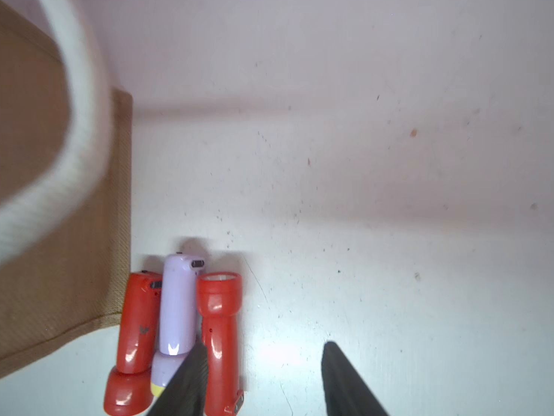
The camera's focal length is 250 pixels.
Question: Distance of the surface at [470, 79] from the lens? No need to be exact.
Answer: Depth: 28 centimeters.

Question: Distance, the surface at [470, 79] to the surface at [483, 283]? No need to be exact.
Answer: I get 19 centimeters.

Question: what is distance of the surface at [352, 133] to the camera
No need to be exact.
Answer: It's 28 centimeters away.

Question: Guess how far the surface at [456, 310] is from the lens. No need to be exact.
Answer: Close to 25 centimeters.

